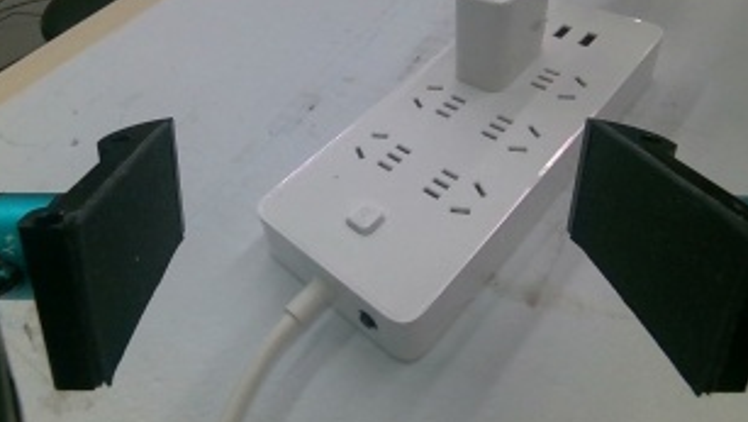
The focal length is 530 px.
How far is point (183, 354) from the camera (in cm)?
21.5
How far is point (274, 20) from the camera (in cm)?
39.5
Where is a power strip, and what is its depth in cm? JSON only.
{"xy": [403, 213], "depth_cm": 21.2}
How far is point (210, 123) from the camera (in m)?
0.320
